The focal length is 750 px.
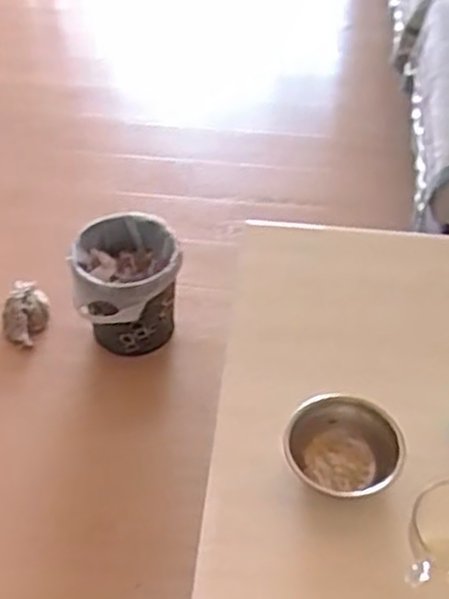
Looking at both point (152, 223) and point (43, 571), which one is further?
point (152, 223)

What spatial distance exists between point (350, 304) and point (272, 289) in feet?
0.411

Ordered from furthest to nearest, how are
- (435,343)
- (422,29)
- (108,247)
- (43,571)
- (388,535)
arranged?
1. (422,29)
2. (108,247)
3. (43,571)
4. (435,343)
5. (388,535)

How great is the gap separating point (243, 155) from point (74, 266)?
760 mm

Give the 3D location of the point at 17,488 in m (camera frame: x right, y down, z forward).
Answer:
(-0.406, 0.371, 1.451)

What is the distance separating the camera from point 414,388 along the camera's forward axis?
1.108 meters

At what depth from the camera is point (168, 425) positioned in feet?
5.118

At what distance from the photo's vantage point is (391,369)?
1.130 meters

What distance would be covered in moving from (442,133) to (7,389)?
1081mm

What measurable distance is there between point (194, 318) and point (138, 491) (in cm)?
44.8

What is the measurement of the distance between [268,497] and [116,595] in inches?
20.47

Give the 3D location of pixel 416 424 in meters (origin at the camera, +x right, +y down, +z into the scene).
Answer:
(0.275, 0.179, 1.059)

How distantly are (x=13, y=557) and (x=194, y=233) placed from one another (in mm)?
963

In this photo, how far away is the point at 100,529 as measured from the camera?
138.0cm

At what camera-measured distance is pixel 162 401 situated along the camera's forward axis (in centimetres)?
161.4

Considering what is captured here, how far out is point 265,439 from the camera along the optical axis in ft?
3.153

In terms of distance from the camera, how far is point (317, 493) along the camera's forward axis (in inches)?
35.54

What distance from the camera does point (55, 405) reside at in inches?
63.45

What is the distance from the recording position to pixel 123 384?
1.653 meters

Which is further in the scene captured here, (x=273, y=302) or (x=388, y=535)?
(x=273, y=302)

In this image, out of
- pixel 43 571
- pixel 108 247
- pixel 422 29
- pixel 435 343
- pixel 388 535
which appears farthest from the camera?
pixel 422 29

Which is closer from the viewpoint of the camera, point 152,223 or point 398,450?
point 398,450

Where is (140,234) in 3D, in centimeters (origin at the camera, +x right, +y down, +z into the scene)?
(-18.1, -13.8, 162.6)
